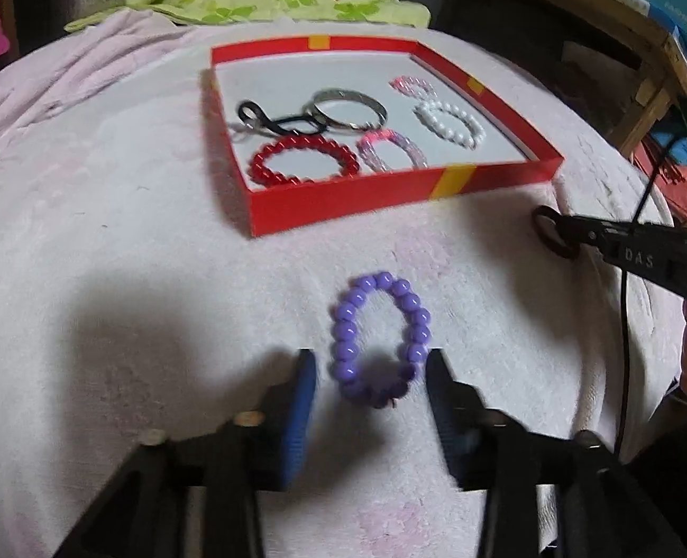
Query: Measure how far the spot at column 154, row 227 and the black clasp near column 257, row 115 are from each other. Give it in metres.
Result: 0.103 m
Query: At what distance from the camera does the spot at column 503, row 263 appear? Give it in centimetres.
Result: 18.2 cm
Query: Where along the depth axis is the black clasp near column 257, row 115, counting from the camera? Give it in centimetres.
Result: 20.2 cm
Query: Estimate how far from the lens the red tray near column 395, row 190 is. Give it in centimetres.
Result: 18.0 cm
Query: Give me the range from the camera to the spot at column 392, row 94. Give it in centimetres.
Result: 27.6 cm
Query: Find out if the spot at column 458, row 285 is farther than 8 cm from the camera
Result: yep
